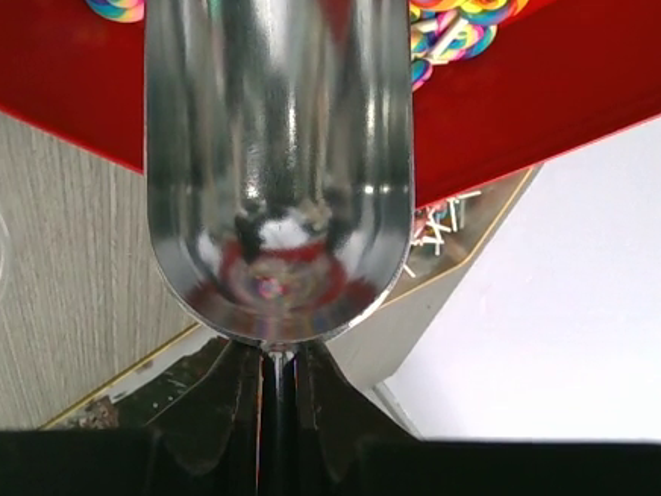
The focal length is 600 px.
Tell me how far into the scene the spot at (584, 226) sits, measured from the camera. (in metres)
roughly 0.549 m
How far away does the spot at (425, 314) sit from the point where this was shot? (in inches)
roughly 27.4 in
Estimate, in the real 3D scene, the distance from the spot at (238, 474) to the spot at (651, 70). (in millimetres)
roughly 191 mm
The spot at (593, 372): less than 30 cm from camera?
no
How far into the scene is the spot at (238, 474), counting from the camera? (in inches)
roughly 2.9 in
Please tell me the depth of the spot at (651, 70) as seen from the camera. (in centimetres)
roughly 19.9 cm
